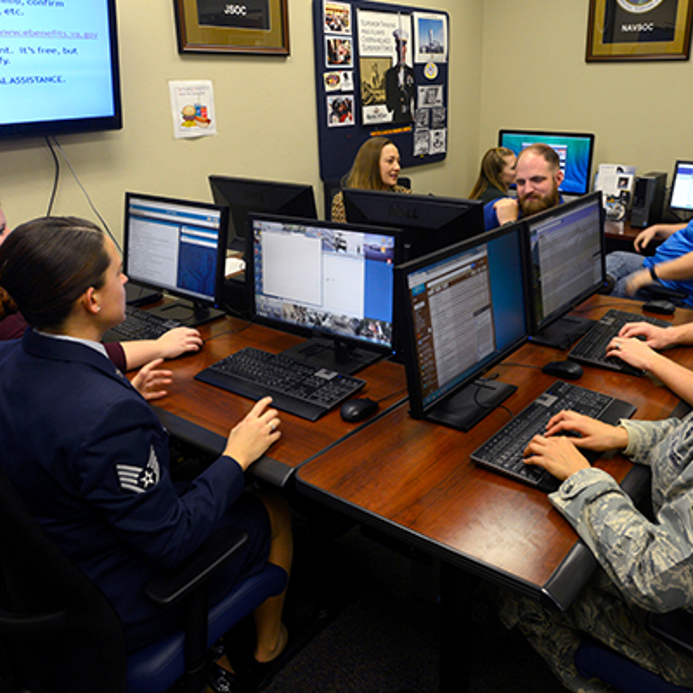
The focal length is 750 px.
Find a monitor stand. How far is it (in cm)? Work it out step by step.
Pixel: (333, 356)
Endpoints: (283, 352), (380, 359)
Size in the image = √((380 - 283)² + (359 - 352)²) = 97 px
Actual size ≈ 27.0 cm
Distance from the camera = focal length · actual size / size in the image = 750 · 27.0 / 97 = 208.8 cm
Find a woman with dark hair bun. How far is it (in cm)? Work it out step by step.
Pixel: (108, 435)
Endpoints: (0, 248), (260, 660)
Size in the image = √((260 - 0)² + (660 - 248)²) = 487 px
Actual size ≈ 90.1 cm
Distance from the camera = focal length · actual size / size in the image = 750 · 90.1 / 487 = 138.8 cm
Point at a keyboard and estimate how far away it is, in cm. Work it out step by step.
Pixel: (281, 382)
Endpoints: (198, 373), (361, 388)
Size in the image = √((361 - 198)² + (388 - 373)²) = 164 px
Actual size ≈ 42.0 cm
Distance from the camera = focal length · actual size / size in the image = 750 · 42.0 / 164 = 192.1 cm
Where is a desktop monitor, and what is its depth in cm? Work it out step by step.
Pixel: (461, 324)
Endpoints: (439, 421), (482, 234)
Size in the image = √((482 - 439)² + (421 - 234)²) = 192 px
Actual size ≈ 43.8 cm
Distance from the camera = focal length · actual size / size in the image = 750 · 43.8 / 192 = 171.1 cm
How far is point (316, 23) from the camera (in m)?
3.423
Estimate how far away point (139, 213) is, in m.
2.471
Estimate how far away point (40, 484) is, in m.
1.334
